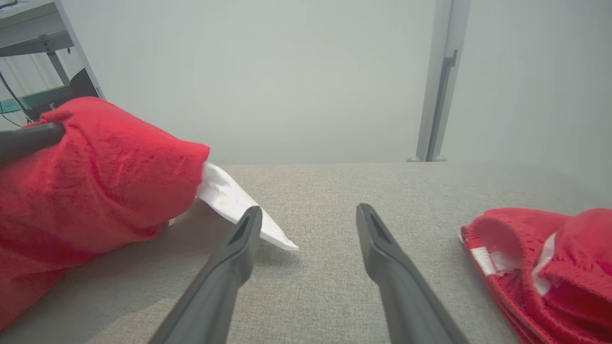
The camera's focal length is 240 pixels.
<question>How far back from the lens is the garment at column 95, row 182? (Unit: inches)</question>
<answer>6.2 inches</answer>
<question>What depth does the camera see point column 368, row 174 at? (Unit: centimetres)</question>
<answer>34.3 centimetres</answer>
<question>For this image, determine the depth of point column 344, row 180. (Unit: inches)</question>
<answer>13.1 inches</answer>
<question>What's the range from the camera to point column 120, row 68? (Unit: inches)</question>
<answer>25.3 inches</answer>
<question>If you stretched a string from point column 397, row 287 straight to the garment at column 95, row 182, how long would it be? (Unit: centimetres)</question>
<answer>19.4 centimetres</answer>
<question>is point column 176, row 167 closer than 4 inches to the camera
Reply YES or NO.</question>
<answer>NO</answer>
